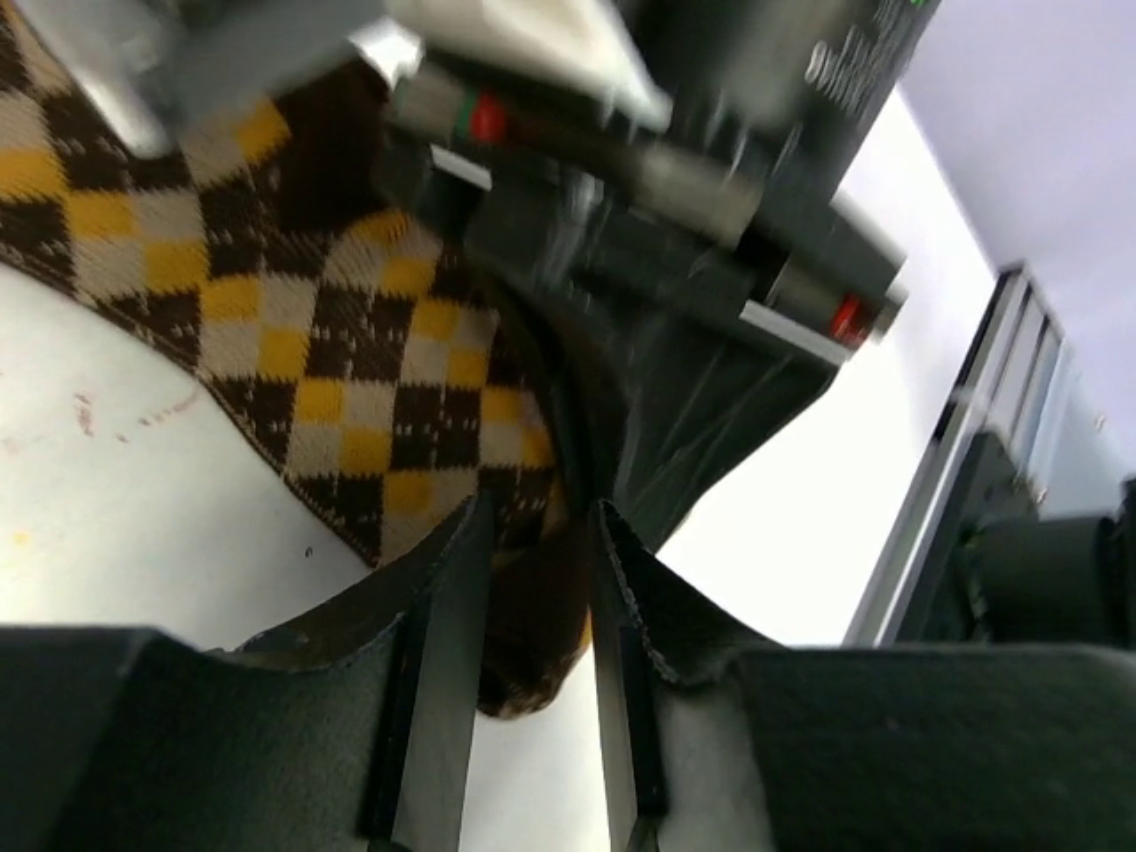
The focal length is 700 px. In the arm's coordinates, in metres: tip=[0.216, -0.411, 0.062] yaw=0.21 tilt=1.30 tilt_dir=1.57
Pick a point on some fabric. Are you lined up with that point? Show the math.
Fabric: at (345, 338)
Spot straight below the gripper: (436, 543)
Offset right in the picture ≈ -0.034 m
Offset up in the picture ≈ 0.046 m
Picture right, in the arm's axes = (cos(yaw), sin(yaw)) = (cos(0.21), sin(0.21)) = (0.978, 0.208)
Picture up, in the arm's axes = (-sin(yaw), cos(yaw)) = (-0.208, 0.978)
Move = offset right × picture right + offset up × picture up = -0.034 × (0.978, 0.208) + 0.046 × (-0.208, 0.978) = (-0.043, 0.038) m
Goal = tip + move = (0.216, -0.411) + (-0.043, 0.038) = (0.173, -0.373) m
Length of the move = √((-0.043)² + 0.038²) = 0.057 m
Lined up (within 0.02 m)? 0.057 ≥ 0.02, so no
